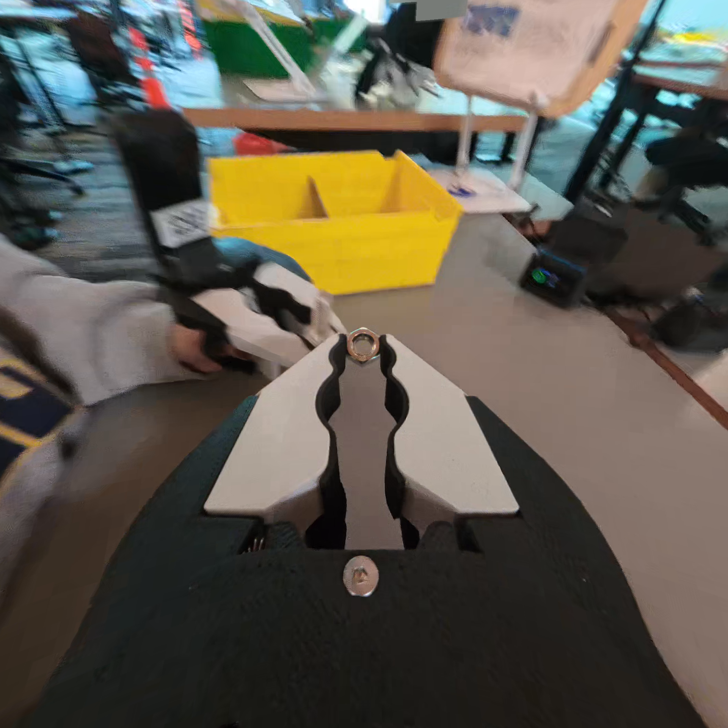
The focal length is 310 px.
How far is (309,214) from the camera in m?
0.490

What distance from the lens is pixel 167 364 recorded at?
0.269 m

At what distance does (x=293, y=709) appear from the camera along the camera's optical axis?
0.124 ft

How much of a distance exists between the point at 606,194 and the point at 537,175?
9.526 ft

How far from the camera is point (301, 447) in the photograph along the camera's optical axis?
7.8cm

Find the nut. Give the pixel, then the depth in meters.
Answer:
(363, 345), 0.150 meters

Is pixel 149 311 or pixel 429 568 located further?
pixel 149 311

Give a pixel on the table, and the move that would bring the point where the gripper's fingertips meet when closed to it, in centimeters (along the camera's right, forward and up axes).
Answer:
(512,394), offset (15.0, 15.4, -4.4)

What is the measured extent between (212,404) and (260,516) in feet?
0.824

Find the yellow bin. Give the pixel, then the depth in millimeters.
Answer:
(334, 220), 309 millimeters

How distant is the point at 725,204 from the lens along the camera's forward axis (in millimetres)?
2416

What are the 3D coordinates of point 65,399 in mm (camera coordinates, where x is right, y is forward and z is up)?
(-241, 247, -29)

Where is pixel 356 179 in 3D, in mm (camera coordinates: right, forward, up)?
(-12, 473, 286)

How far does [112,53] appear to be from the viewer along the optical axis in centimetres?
302.4

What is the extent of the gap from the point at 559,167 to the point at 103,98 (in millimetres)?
4937

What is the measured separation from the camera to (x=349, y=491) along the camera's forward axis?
0.239 meters

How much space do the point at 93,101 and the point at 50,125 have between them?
2.466 meters

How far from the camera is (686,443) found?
28.0 centimetres

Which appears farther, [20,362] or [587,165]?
[587,165]

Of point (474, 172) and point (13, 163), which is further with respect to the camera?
point (13, 163)
